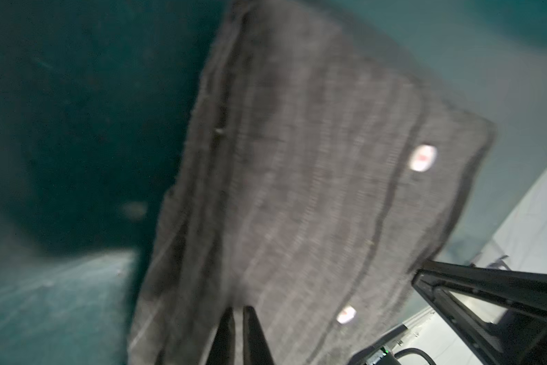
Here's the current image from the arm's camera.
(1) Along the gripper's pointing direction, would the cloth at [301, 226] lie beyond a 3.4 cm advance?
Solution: nope
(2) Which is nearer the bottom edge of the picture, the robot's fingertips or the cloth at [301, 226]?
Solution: the robot's fingertips
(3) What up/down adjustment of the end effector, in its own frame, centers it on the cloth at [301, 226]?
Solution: 3.6 cm up
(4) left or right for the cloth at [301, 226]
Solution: right
